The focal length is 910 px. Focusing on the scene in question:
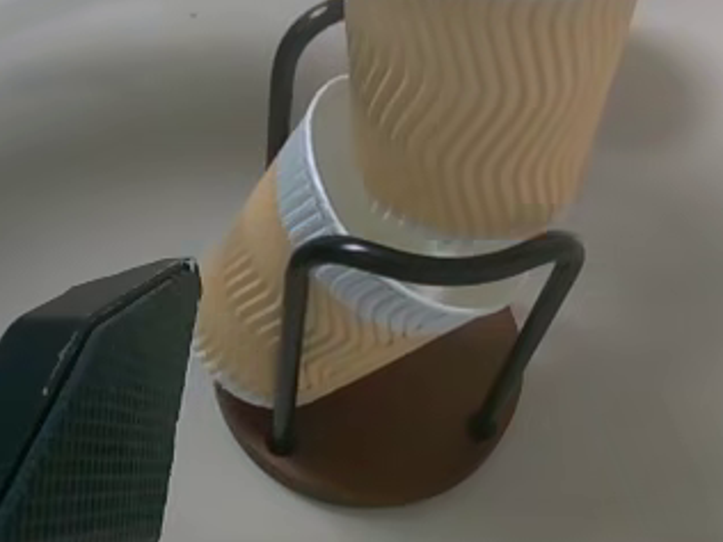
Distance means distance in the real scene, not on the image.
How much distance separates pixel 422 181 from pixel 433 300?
31 millimetres

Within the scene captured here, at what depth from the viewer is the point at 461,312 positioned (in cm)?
21.3

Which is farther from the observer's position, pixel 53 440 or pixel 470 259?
pixel 470 259

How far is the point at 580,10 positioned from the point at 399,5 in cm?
3.3

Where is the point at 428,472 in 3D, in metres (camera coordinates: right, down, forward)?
(0.021, 0.060, 0.276)

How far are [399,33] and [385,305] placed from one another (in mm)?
69

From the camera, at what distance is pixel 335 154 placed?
0.691 ft

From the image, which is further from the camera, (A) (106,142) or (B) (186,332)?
(A) (106,142)

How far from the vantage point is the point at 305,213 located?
0.704ft

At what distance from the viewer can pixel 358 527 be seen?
27.1 centimetres

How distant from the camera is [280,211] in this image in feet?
0.74

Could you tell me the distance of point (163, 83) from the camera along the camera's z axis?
14.08 inches

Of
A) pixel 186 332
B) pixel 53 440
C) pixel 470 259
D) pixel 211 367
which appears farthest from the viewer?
pixel 211 367

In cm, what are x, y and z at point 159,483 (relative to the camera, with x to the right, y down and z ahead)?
(-2.0, 2.1, 9.2)

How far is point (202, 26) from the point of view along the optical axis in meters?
0.38

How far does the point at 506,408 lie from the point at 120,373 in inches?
8.30

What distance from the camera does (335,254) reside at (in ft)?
0.64

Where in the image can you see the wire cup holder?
(394,451)
